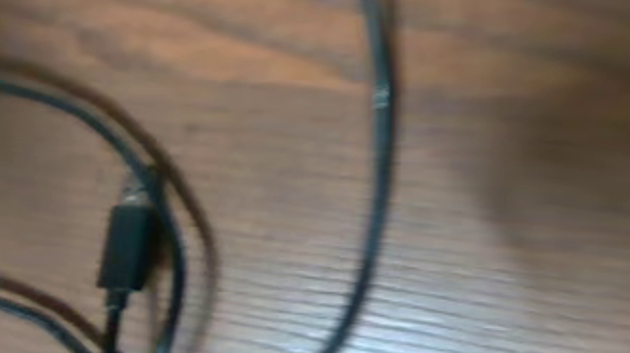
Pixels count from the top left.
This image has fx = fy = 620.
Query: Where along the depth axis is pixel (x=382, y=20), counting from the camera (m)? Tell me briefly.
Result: Relative to the camera, pixel (x=382, y=20) sits at a depth of 0.194 metres.
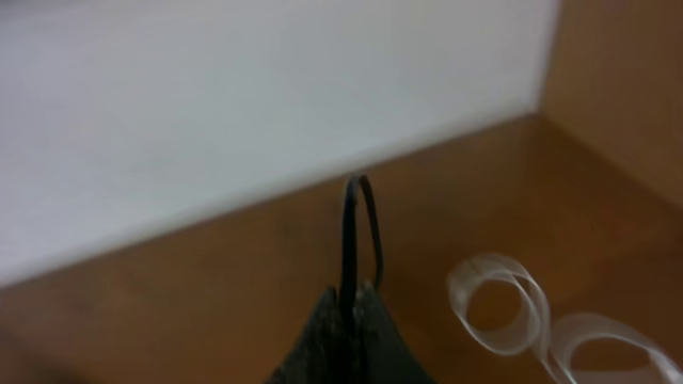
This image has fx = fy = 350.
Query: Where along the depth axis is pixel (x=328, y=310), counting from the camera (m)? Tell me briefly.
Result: Relative to the camera, pixel (x=328, y=310) sits at a depth of 0.077 metres.
